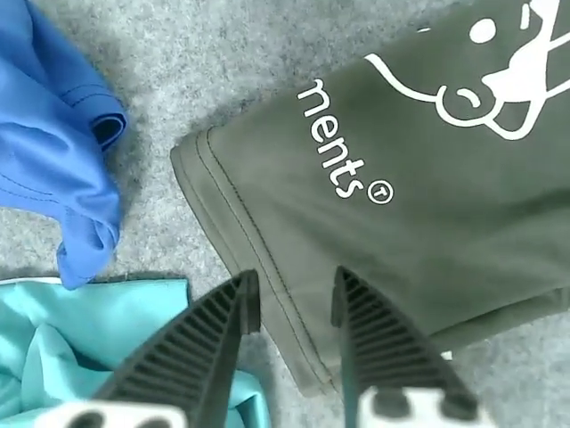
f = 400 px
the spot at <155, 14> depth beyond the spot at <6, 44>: 4.1 cm.
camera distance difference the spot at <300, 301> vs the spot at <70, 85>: 4.3 cm.
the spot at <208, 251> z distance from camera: 22.2 cm.
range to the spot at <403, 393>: 7.6 cm.
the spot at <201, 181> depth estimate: 21.3 cm.
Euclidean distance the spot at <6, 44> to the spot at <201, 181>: 9.9 cm.
